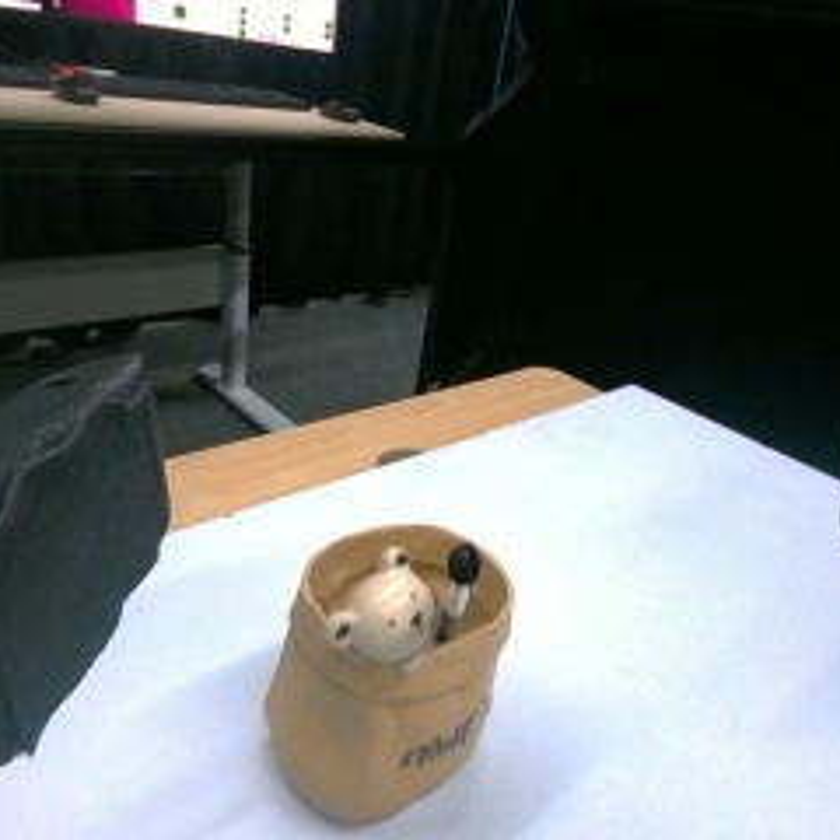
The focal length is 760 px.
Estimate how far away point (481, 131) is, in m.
1.464
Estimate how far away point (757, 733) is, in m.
0.334
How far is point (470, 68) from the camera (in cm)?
254.7
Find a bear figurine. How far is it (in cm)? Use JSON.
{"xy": [383, 628], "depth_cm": 22.1}
